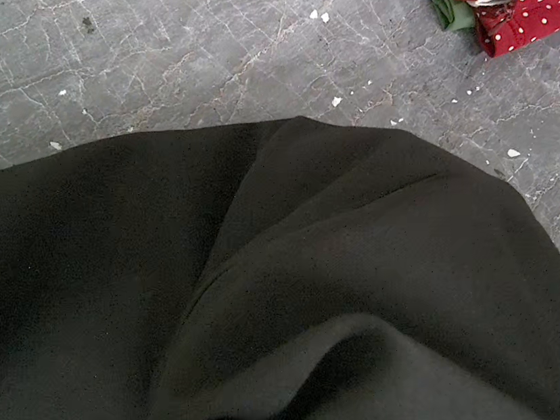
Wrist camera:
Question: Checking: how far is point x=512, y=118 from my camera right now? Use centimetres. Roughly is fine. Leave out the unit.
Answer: 30

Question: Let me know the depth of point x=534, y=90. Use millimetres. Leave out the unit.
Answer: 305

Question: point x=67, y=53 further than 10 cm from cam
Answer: yes

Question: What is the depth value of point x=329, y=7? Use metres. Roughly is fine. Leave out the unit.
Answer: 0.28

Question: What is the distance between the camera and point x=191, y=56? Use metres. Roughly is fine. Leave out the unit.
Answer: 0.26

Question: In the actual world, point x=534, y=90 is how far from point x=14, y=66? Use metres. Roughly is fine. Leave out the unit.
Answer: 0.32

